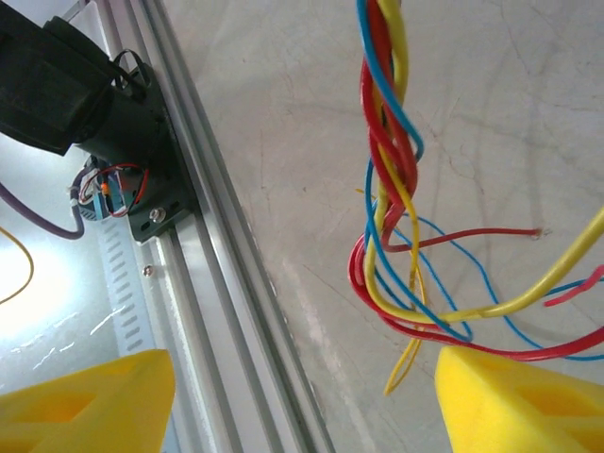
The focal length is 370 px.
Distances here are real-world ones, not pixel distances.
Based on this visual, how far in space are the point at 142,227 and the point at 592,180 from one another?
0.330 m

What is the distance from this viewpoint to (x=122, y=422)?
0.070 metres

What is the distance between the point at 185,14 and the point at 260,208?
26.4 cm

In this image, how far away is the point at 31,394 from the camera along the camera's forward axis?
0.229ft

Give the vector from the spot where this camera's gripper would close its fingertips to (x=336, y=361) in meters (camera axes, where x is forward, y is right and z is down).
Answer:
(0.144, 0.023, 0.051)

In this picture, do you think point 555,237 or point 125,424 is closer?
point 125,424

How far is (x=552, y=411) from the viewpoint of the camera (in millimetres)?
71

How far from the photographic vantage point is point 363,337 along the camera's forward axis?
23.4 cm

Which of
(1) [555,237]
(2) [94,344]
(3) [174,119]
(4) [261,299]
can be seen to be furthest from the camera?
(3) [174,119]

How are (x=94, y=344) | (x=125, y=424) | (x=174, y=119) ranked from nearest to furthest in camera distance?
1. (x=125, y=424)
2. (x=94, y=344)
3. (x=174, y=119)

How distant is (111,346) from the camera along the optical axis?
0.321 metres

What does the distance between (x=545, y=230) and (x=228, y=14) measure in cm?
34.6

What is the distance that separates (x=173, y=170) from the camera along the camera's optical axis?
332 mm

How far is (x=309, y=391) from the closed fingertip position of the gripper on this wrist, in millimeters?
163

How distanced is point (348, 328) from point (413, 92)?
17.2 cm

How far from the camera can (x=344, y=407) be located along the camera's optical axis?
0.746 ft

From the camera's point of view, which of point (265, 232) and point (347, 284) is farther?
point (265, 232)

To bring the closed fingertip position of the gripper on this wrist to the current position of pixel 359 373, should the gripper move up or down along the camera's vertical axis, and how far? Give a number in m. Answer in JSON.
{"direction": "down", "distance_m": 0.055}

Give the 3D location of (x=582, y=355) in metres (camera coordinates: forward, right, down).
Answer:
(0.186, 0.145, 0.065)

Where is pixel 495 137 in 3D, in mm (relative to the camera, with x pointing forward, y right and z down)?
(232, 125, -57)

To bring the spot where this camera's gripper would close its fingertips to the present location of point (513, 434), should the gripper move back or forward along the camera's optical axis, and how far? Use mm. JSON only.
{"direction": "back", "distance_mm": 31}

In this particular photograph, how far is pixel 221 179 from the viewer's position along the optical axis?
0.320 m

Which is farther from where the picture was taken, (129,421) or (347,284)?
(347,284)

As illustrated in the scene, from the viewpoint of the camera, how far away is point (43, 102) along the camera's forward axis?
24.8 cm

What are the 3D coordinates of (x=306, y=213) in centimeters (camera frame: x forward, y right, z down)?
(27.6, 0.6, -1.0)

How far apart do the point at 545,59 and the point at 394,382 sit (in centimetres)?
22.2

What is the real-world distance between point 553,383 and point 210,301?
0.250m
